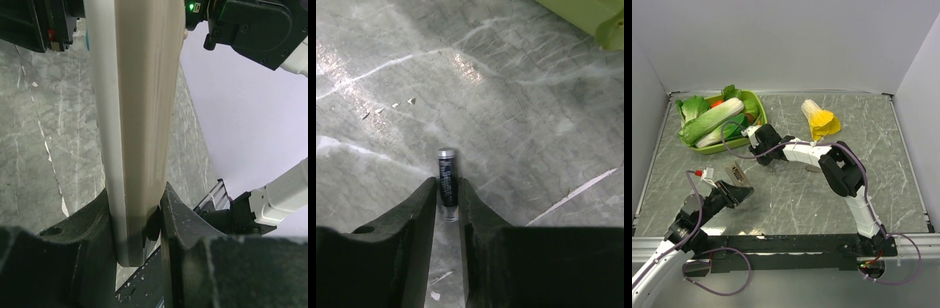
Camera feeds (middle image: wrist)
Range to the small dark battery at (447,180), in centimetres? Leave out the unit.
14.5
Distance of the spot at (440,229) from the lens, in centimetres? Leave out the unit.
15.8
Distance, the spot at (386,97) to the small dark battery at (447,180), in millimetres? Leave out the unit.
58
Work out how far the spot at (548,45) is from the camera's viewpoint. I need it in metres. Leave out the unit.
0.136
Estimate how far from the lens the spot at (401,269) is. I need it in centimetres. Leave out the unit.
6.6
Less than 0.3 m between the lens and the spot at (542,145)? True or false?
true
